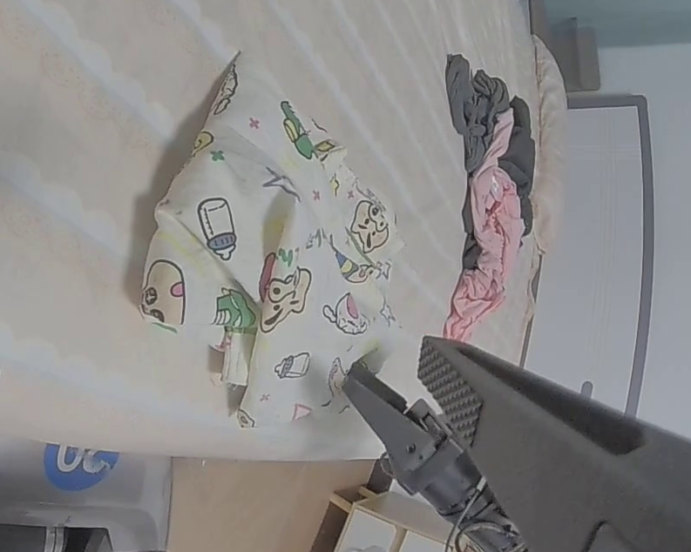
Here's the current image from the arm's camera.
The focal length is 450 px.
Along the camera's viewing axis, the spot at pixel (369, 501) is 165.0 cm out.
Along the camera's viewing axis, the spot at pixel (64, 237) is 20.6 cm out.
The distance between the lens and the spot at pixel (193, 151) is 25.5 cm.
Depth-wise, of the spot at pixel (160, 63) and the spot at pixel (563, 174), the nearer is the spot at pixel (160, 63).
From the spot at pixel (193, 151) to the spot at pixel (267, 535) it is 138.3 cm.
The spot at pixel (267, 535) lies at roughly 133.3 cm from the camera.
The distance from the camera to the spot at pixel (499, 161) is 93.4 cm.
From the spot at pixel (563, 174) to the spot at pixel (499, 161) it is 91.0 cm.
